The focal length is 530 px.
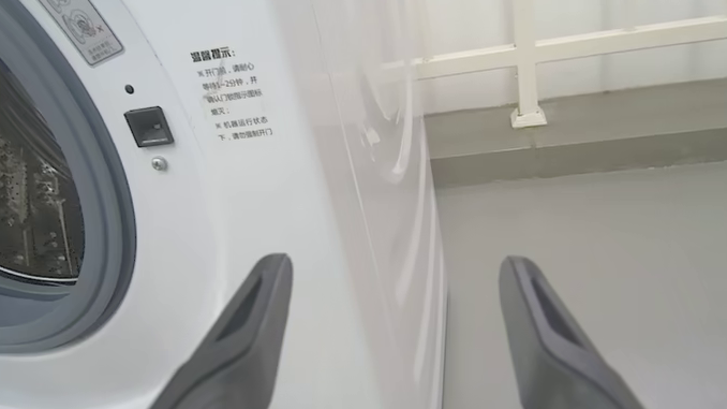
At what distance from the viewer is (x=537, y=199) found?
40.81 inches

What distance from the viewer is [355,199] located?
1.068 ft

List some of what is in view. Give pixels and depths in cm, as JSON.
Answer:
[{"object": "white railing", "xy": [661, 30], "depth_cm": 106.2}]

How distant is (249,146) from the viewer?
272mm

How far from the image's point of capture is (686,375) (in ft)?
2.018

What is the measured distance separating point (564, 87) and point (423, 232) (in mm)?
872

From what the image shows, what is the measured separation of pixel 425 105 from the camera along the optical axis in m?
1.316

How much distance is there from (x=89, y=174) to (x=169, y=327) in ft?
0.409

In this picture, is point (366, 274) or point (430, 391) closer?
point (366, 274)

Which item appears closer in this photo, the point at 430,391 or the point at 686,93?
the point at 430,391

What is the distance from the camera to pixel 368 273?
1.126 ft

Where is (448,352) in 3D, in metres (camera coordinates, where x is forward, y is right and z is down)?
(0.730, 0.118, 0.208)

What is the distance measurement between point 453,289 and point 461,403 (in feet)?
0.753

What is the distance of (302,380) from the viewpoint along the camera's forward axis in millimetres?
355

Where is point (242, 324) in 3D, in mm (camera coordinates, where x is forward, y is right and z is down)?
(89, -21, 20)

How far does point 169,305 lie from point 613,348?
572 millimetres

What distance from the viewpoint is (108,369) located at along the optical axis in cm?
41.4

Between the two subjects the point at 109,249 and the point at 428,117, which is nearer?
the point at 109,249
